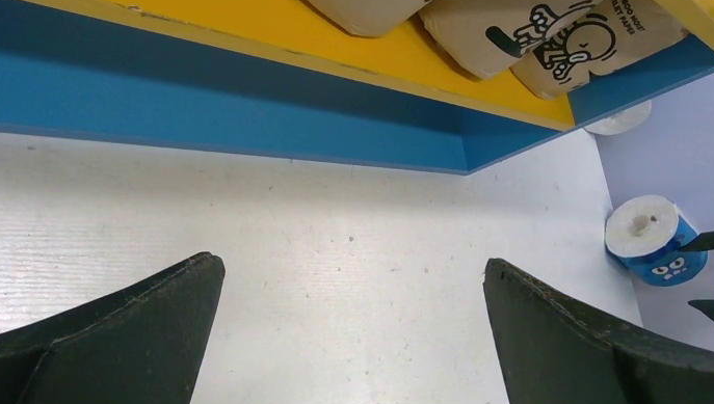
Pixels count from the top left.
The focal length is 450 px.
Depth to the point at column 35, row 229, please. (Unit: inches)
Around 10.4 in.

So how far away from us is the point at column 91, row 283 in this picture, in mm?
Around 273 mm.

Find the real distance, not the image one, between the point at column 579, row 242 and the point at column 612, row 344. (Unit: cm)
Around 64.4 cm.

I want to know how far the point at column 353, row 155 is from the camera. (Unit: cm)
Around 42.3 cm.

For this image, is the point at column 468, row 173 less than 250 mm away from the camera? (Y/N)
N.

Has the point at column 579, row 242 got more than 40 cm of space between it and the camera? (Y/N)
Y.

